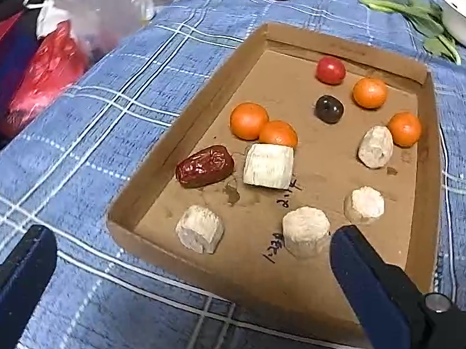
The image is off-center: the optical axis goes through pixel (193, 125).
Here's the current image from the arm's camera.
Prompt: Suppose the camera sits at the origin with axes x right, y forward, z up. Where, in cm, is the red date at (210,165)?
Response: (1.2, 25.8, -2.8)

